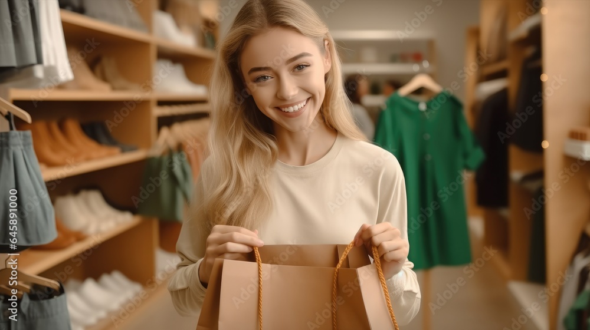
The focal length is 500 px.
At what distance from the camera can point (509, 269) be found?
10.9ft

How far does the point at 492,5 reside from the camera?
3.90 metres

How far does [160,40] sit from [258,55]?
96.5 inches

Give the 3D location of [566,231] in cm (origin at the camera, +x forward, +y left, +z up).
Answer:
(222, -120, -30)

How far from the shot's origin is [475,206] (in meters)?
4.89

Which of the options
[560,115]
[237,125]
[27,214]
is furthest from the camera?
[560,115]

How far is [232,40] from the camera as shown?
3.43 ft

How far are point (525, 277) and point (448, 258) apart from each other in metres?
1.08

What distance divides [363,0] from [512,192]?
2.31 metres

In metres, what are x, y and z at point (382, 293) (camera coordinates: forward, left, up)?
(0.88, -0.15, -0.22)

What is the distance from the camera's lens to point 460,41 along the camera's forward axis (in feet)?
15.0

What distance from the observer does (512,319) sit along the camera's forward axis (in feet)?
8.89

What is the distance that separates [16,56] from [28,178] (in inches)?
16.1

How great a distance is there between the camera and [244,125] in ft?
3.79

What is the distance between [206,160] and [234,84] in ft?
0.61

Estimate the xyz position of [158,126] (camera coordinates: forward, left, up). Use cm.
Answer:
(400, 109, 31)

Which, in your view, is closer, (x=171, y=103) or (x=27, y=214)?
(x=27, y=214)

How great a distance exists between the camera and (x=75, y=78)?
8.28ft

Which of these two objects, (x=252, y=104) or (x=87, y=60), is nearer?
(x=252, y=104)

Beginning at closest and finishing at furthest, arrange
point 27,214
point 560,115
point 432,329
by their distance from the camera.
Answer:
point 27,214, point 560,115, point 432,329

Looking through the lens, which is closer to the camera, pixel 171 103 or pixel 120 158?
pixel 120 158

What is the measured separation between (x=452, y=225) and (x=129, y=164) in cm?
197

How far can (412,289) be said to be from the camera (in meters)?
1.01
